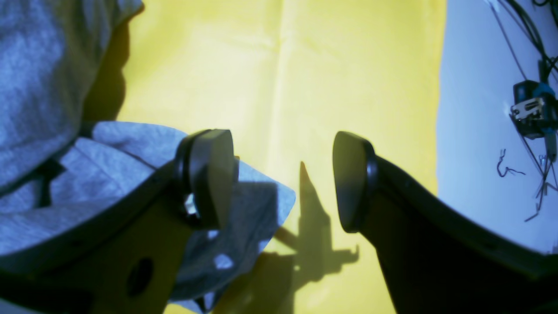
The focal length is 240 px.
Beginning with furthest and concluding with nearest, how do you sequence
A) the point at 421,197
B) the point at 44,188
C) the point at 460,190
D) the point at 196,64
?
the point at 460,190
the point at 196,64
the point at 44,188
the point at 421,197

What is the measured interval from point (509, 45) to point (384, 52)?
0.889 feet

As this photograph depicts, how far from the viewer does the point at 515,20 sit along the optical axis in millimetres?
376

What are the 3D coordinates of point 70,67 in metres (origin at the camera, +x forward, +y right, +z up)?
(0.114, -0.101, 0.043)

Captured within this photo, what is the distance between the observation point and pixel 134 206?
0.216ft

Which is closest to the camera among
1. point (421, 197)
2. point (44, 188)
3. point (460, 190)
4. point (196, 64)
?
point (421, 197)

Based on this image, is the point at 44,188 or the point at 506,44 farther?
the point at 506,44

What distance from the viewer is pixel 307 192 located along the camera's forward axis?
7.98 inches

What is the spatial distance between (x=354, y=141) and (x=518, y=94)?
0.420m

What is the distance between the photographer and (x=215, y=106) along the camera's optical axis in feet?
0.593

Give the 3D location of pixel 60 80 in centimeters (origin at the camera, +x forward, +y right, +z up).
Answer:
(11.0, -10.3, 3.6)

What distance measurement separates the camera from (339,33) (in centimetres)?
23.7

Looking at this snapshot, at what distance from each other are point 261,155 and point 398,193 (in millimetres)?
131

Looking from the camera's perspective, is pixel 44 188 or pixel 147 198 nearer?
pixel 147 198

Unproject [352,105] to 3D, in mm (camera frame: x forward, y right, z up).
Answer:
(233, 70, 50)

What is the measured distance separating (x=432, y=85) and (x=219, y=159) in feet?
0.964

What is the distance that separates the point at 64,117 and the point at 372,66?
0.254 metres

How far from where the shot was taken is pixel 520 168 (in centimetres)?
33.7

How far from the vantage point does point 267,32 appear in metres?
0.206

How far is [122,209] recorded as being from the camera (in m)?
0.065

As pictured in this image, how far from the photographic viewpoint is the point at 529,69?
14.70 inches

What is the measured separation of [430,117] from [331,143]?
0.144 metres

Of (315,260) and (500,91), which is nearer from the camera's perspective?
(315,260)
